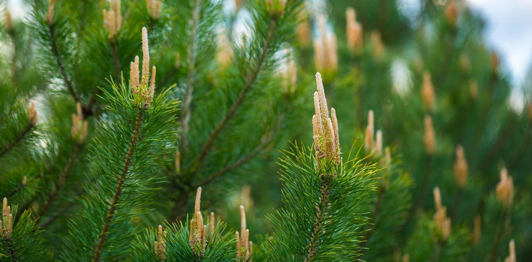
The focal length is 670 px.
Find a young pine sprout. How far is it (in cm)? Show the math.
Pixel: (325, 128)
Opposite edges: (318, 73), (329, 160)
Span in the image = √((329 - 318)² + (160 - 73)²) = 88 px
Physical span ≈ 10.0 cm
Distance from the camera = focal length · physical span / span in the image = 670 · 10.0 / 88 = 76.1 cm
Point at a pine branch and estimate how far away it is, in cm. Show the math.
Pixel: (240, 95)
Opposite edges: (196, 168), (276, 21)
Span in the image = √((276 - 196)² + (168 - 21)²) = 167 px
Physical span ≈ 26.1 cm
Distance from the camera = focal length · physical span / span in the image = 670 · 26.1 / 167 = 104.7 cm
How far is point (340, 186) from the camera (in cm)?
78.7
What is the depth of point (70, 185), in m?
1.011
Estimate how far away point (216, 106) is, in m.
1.076
